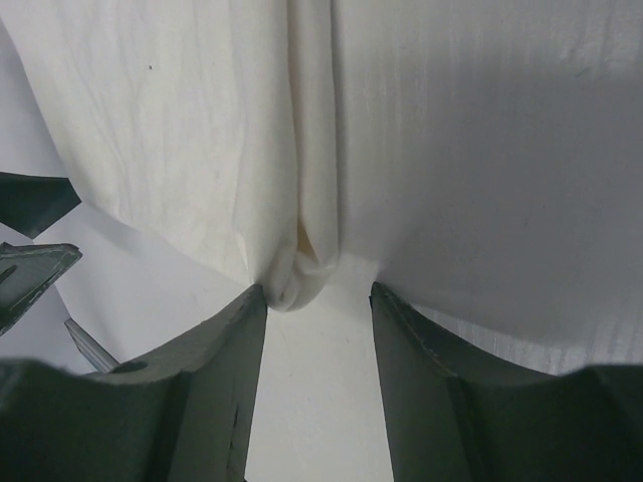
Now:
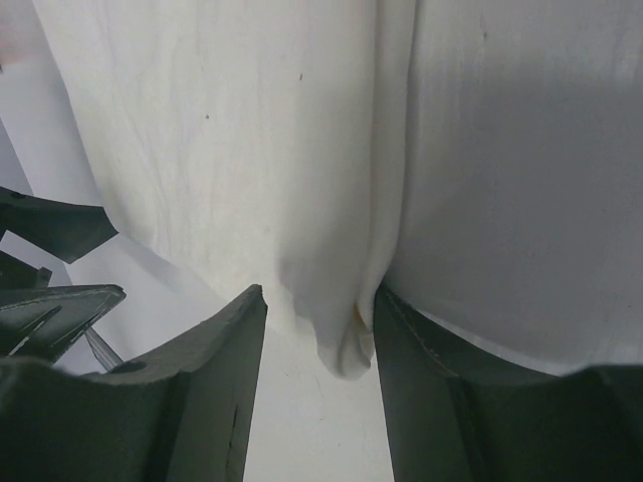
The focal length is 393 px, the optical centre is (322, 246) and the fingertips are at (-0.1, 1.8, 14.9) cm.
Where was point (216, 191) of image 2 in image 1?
[166, 143]
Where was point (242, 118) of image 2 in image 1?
[183, 64]
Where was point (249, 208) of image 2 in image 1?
[196, 155]
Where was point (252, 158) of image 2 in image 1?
[195, 103]
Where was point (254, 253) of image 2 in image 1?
[207, 201]
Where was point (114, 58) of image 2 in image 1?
[61, 20]
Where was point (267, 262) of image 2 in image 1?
[219, 208]
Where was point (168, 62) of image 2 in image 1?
[112, 17]
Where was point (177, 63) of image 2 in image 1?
[120, 17]
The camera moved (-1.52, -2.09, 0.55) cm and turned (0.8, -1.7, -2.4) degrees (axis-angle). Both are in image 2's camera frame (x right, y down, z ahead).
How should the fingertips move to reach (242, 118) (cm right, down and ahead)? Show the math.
Match in image 1: (183, 64)
Lens distortion: small
With the camera's turn undone = (183, 64) rotated by (-0.8, 1.7, 2.4) degrees = (204, 67)
Disparity in y = 67 − 118 = -51 px
Pixels from centre = 67 − 246 = -179 px
Depth = (focal length × move down − pixels from centre × move ahead) ÷ disparity = (393 × (-2.09) − (-179) × 0.55) ÷ (-51) = (-821.37 − (-98.45)) ÷ (-51) = -722.92 ÷ (-51) = 14.2 cm
Right of the camera = (x − centre x) × depth ÷ focal length = (242 − 322) × 14.2 ÷ 393 = -2.9 cm
Down from the camera = (y − centre y) × depth ÷ focal length = (118 − 246) × 14.2 ÷ 393 = -4.6 cm
From the fingertips = (right, down, depth) − fingertips = (-2.9, -4.6, 14.2) − (-0.1, 1.8, 14.9) = (-2.8, -6.4, -0.7) cm
Would the fingertips close on that exact spot? no
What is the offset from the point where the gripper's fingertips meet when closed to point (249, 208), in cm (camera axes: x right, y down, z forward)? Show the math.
Match in image 1: (196, 155)
Lens distortion: small
With the camera's turn undone = (196, 155) rotated by (-0.8, 1.7, 2.4) degrees = (213, 157)
Disparity in y = 157 − 208 = -51 px
Pixels from centre = 157 − 246 = -89 px
Depth = (focal length × move down − pixels from centre × move ahead) ÷ disparity = (393 × (-2.09) − (-89) × 0.55) ÷ (-51) = (-821.37 − (-48.95)) ÷ (-51) = -772.42 ÷ (-51) = 15.1 cm
Right of the camera = (x − centre x) × depth ÷ focal length = (249 − 322) × 15.1 ÷ 393 = -2.8 cm
Down from the camera = (y − centre y) × depth ÷ focal length = (208 − 246) × 15.1 ÷ 393 = -1.5 cm
From the fingertips = (right, down, depth) − fingertips = (-2.8, -1.5, 15.1) − (-0.1, 1.8, 14.9) = (-2.7, -3.3, 0.2) cm
Would the fingertips close on that exact spot? no
